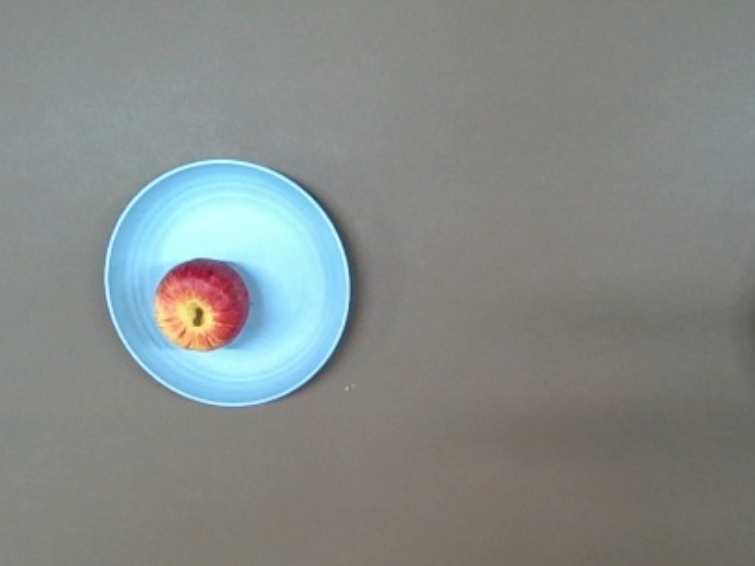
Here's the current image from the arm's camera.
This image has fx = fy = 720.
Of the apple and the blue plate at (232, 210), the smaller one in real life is the apple.
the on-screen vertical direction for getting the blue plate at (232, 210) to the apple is down
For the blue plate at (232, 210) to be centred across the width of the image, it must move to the right.
